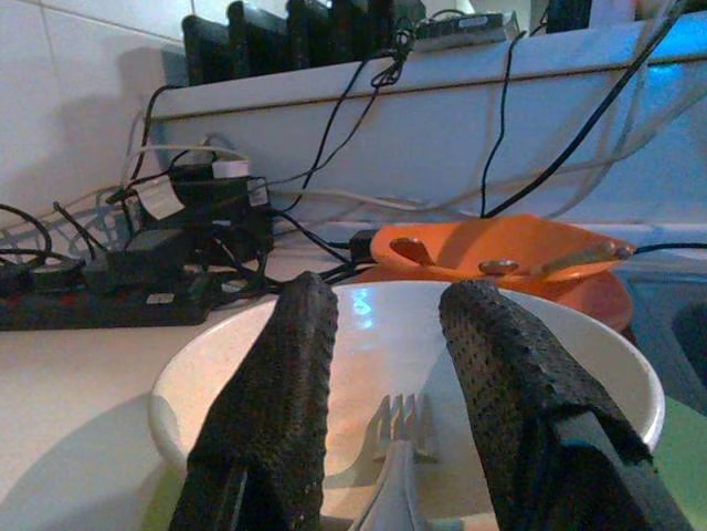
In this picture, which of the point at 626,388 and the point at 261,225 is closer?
the point at 626,388

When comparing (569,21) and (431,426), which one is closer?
(431,426)

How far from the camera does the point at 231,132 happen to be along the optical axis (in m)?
0.64

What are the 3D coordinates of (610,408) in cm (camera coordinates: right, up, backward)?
(3.4, -1.9, -6.0)

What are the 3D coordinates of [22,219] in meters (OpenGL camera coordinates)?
(-0.393, 0.061, -0.520)

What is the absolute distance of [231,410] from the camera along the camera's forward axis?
6.2 centimetres

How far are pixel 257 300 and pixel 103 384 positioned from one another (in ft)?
0.54

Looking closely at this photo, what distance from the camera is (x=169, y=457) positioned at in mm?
120

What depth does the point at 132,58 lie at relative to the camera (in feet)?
2.14

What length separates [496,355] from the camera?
2.85 inches

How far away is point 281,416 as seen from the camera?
0.06 m

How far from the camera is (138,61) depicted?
0.66 metres

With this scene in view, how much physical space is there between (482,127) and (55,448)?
47.5cm

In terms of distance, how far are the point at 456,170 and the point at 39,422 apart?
454 millimetres

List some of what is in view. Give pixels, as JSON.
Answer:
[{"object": "fork", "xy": [398, 443]}]

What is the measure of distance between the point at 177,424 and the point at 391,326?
0.12 meters

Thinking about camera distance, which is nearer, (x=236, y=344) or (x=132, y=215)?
(x=236, y=344)

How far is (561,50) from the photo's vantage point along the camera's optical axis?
0.45m
